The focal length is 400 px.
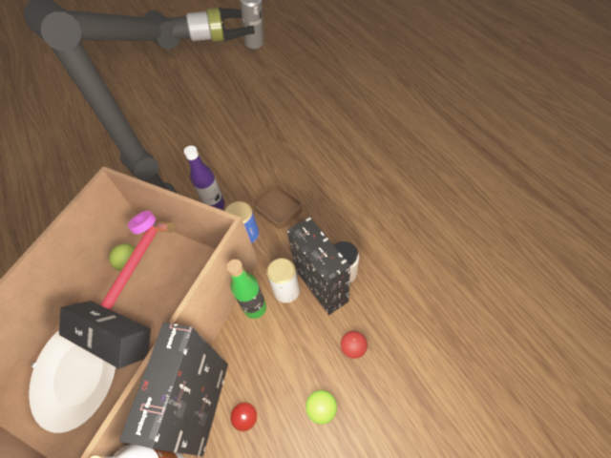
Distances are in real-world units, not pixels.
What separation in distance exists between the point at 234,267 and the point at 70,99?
3.748 feet

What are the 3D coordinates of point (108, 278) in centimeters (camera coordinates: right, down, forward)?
(-52.8, 13.2, 108.0)

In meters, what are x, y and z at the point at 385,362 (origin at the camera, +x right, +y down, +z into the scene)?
(0.181, 0.302, 0.916)

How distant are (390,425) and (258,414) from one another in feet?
0.932

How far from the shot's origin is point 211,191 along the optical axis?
109.4 cm

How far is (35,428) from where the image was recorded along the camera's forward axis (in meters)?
0.893

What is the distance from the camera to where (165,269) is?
108.1cm

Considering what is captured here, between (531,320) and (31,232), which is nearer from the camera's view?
(531,320)

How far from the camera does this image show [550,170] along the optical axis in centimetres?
116.3

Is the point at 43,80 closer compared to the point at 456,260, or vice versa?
the point at 456,260

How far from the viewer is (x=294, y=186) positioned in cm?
120.1

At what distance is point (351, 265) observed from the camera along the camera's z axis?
0.950 metres

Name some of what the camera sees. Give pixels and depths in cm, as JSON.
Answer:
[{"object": "can", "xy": [253, 19], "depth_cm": 101.9}, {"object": "hammer", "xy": [135, 260], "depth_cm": 98.0}, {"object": "tray", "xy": [277, 206], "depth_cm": 116.3}, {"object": "bottle", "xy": [246, 290], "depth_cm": 86.6}]

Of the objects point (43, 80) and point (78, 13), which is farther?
point (43, 80)

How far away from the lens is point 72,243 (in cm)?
97.8

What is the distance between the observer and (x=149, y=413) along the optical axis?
0.638 metres

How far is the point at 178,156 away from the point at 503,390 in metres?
1.106

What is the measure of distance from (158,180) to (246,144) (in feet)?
1.042
